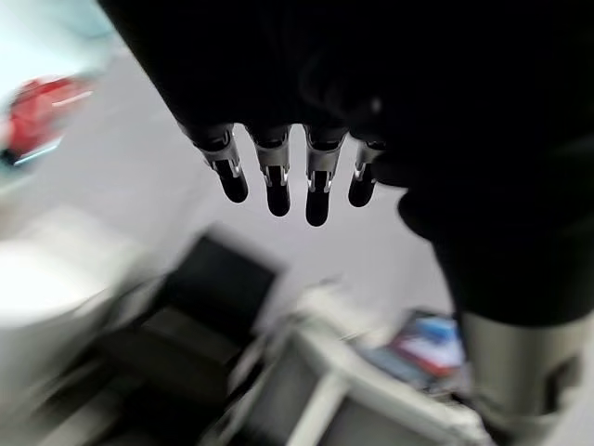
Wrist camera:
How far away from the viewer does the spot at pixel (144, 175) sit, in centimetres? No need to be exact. I'd say 117 cm.
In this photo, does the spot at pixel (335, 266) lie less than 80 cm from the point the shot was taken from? nope
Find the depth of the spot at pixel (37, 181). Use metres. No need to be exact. Somewhere near 1.11 m.
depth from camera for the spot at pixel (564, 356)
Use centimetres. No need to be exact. Roughly 13 cm from the viewpoint.
